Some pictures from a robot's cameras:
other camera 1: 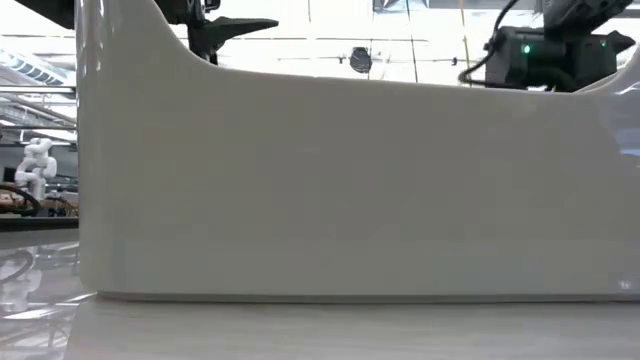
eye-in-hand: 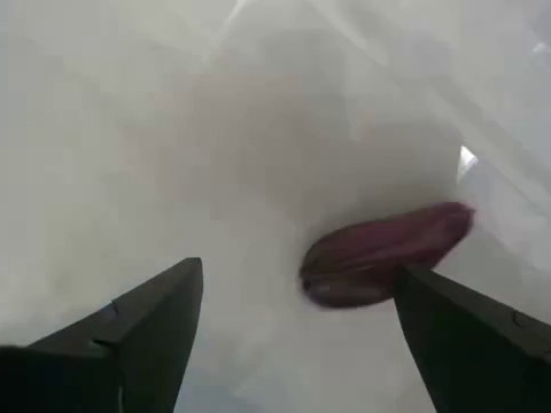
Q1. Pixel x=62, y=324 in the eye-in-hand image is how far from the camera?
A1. Estimated at 0.156 m.

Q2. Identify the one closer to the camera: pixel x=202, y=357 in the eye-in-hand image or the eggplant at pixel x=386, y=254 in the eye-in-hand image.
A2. That would be the eggplant at pixel x=386, y=254 in the eye-in-hand image.

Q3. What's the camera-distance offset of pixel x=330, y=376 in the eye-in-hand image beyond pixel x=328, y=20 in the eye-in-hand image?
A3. Around 0.043 m, I think.

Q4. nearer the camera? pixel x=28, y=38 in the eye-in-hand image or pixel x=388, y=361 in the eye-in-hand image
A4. It's pixel x=28, y=38 in the eye-in-hand image.

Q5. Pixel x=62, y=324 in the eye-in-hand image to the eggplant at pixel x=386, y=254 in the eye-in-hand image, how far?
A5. roughly 0.137 m

